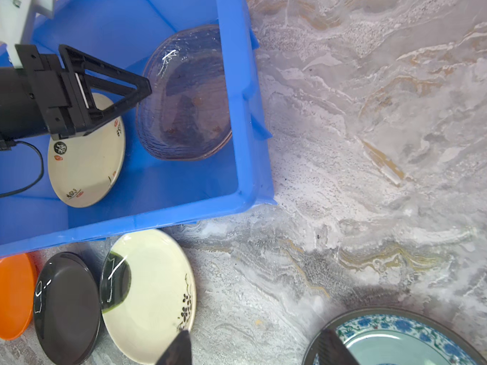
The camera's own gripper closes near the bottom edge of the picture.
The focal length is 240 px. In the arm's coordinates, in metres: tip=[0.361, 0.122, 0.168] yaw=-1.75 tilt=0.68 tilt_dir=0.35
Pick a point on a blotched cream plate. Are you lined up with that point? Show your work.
Blotched cream plate: pixel (85, 160)
Going straight down, the gripper lands at: (313, 279)
Error right in the picture ≈ -0.327 m
Error up in the picture ≈ 0.140 m
Picture right, in the arm's axes = (cos(yaw), sin(yaw)) = (cos(-1.75), sin(-1.75)) = (-0.178, -0.984)
Picture up, in the arm's axes = (-sin(yaw), cos(yaw)) = (0.984, -0.178)
Move = error right * picture right + error up * picture up = -0.327 * (-0.178, -0.984) + 0.140 * (0.984, -0.178) = (0.196, 0.297) m
Goal = tip + move = (0.361, 0.122) + (0.196, 0.297) = (0.557, 0.419) m
Length of the move = sqrt(0.196^2 + 0.297^2) = 0.356 m
Lined up (within 0.02 m)? 0.356 >= 0.02, so no
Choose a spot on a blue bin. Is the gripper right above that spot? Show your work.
Blue bin: pixel (114, 26)
Going straight down, the gripper lands at: (313, 279)
Error right in the picture ≈ -0.214 m
Error up in the picture ≈ 0.264 m
Picture right, in the arm's axes = (cos(yaw), sin(yaw)) = (cos(-1.75), sin(-1.75)) = (-0.178, -0.984)
Picture up, in the arm's axes = (-sin(yaw), cos(yaw)) = (0.984, -0.178)
Move = error right * picture right + error up * picture up = -0.214 * (-0.178, -0.984) + 0.264 * (0.984, -0.178) = (0.298, 0.164) m
Goal = tip + move = (0.361, 0.122) + (0.298, 0.164) = (0.659, 0.286) m
Length of the move = sqrt(0.298^2 + 0.164^2) = 0.340 m
Lined up (within 0.02 m)? 0.340 >= 0.02, so no
